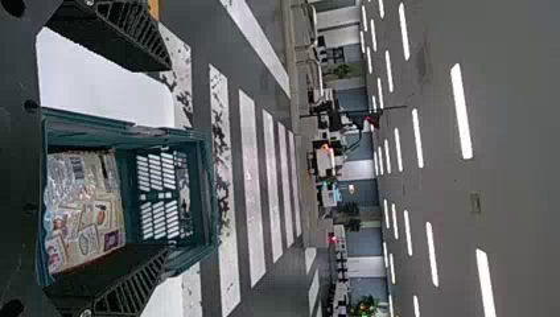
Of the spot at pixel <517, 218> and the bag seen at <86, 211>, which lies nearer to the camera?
bag seen at <86, 211>

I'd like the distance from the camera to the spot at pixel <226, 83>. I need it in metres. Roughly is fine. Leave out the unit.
3.0

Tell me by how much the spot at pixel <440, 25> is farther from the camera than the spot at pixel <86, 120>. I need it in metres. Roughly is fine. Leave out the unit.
4.0

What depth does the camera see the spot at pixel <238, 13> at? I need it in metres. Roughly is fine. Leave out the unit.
3.6

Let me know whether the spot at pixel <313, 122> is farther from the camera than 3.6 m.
yes

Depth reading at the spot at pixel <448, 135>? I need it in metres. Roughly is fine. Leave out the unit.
4.3

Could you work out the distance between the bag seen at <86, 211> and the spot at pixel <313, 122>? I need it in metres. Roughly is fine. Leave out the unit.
6.6

